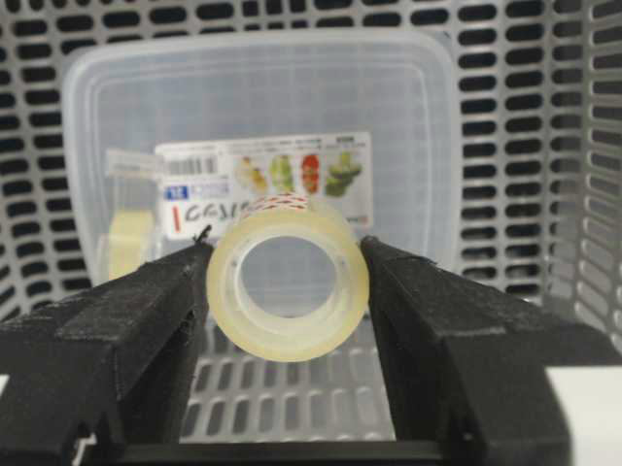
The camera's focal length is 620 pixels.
Input: If I'm looking through this camera, how far away is point (45, 280)? Reply in plain English.
Output: About 36.3 centimetres.
Input: Depth reading at the cellophane tape near (289, 282)? Reply in plain English.
Output: It's 35.4 centimetres away.
Input: Measure the straight-line distance from the cellophane tape near (289, 282) to point (386, 46). Reply in plain English.
Output: 14.0 centimetres or so.
Input: How far off is point (429, 214) from whoever took this picture? Reply in plain English.
Output: It's 34.0 centimetres away.
